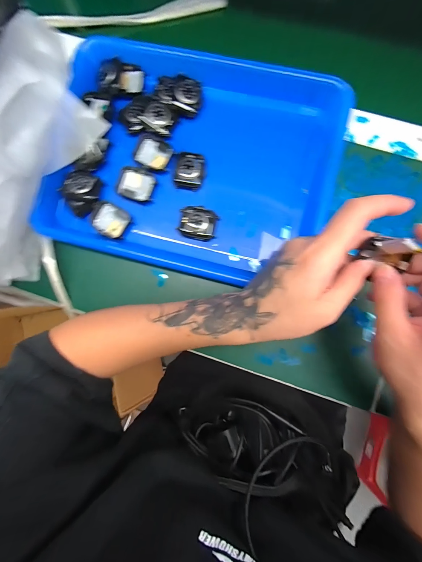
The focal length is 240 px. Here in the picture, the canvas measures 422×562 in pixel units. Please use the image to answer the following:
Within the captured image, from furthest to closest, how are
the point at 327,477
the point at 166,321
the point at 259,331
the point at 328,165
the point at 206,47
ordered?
the point at 206,47 > the point at 327,477 > the point at 328,165 > the point at 166,321 > the point at 259,331

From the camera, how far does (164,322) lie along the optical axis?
0.218 m

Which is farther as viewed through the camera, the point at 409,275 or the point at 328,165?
the point at 328,165

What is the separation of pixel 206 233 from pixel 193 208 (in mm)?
33

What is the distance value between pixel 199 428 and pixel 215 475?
6.4 centimetres

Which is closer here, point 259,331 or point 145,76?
point 259,331

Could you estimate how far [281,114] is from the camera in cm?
28.6

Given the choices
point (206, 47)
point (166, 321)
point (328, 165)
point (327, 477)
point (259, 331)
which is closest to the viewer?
point (259, 331)

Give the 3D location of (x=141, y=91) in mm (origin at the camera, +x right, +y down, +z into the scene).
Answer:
(-86, -235, 294)

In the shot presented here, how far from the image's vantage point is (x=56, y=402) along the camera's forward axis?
0.695ft

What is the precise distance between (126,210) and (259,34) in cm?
98.8

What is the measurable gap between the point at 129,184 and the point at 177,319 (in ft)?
0.608

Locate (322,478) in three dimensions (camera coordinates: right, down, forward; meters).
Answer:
(0.147, 0.262, 0.315)

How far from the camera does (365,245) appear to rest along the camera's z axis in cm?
19.0

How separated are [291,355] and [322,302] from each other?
4.97 inches

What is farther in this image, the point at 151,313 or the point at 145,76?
the point at 145,76

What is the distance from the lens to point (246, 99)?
29.0 centimetres

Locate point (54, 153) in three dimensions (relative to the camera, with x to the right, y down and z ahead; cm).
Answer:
(-17.5, -14.3, 26.7)

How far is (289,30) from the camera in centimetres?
79.6

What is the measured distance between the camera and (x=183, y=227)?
0.936ft

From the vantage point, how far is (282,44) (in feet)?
2.701

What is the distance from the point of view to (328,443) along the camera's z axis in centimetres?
37.8

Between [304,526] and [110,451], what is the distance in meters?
0.221
